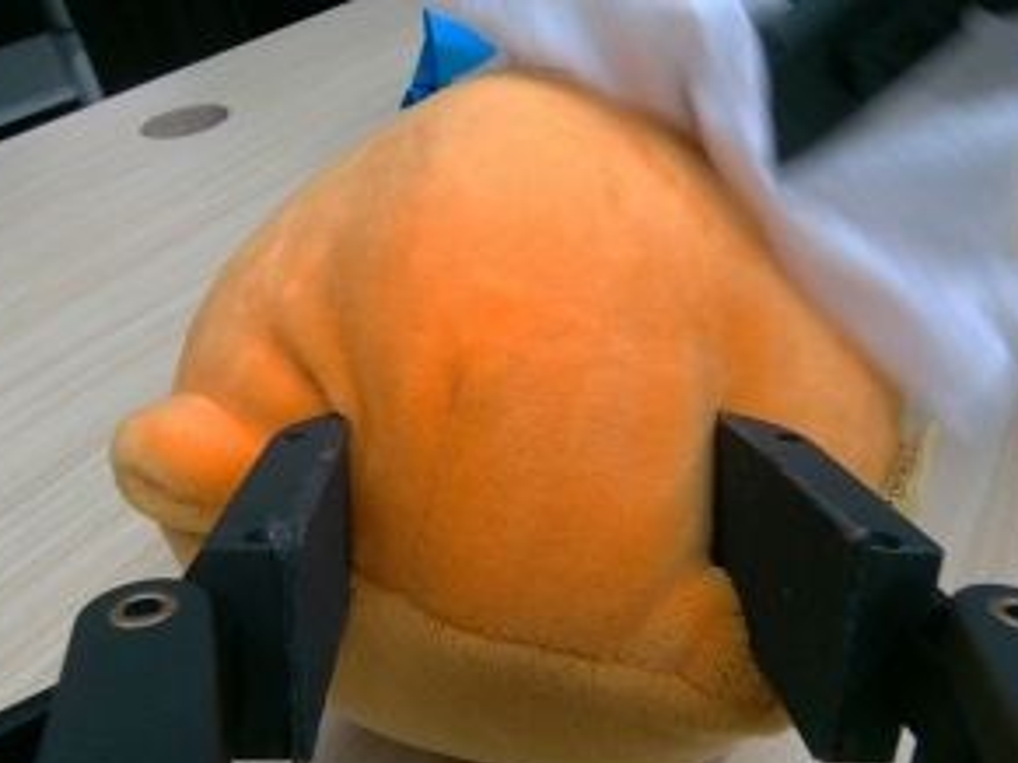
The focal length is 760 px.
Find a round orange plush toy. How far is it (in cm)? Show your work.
Location: (512, 404)
Edge pixels: (285, 211), (747, 643)
Apparent span = sqrt((747 - 285)**2 + (643 - 211)**2) = 633 px
Actual span ~ 8.4 cm
Depth = focal length * actual span / apparent span = 760 * 8.4 / 633 = 10.1 cm
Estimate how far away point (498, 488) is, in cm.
8.7
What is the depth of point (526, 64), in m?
0.115
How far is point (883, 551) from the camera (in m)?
0.067
